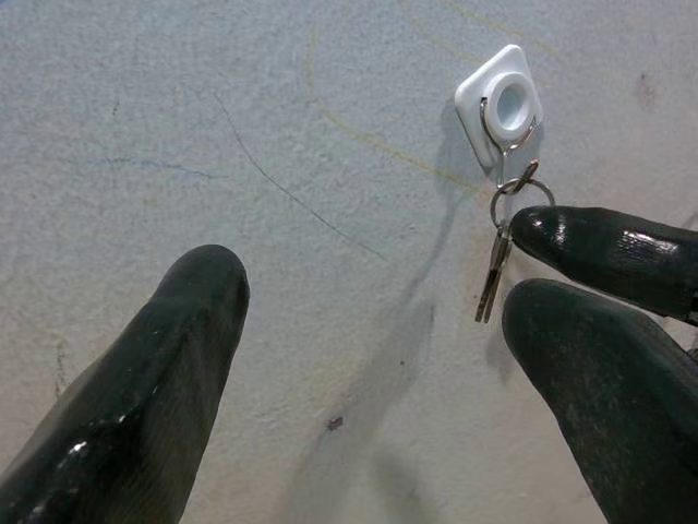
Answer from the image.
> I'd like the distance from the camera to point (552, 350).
~0.085 metres
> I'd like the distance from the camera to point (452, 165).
~0.204 metres
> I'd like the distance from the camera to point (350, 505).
~0.225 metres
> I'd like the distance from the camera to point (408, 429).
~0.229 metres
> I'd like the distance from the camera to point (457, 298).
~0.225 metres
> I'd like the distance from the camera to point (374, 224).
~0.194 metres
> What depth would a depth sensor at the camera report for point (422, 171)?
~0.198 metres
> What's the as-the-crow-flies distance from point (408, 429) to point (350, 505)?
~0.048 metres
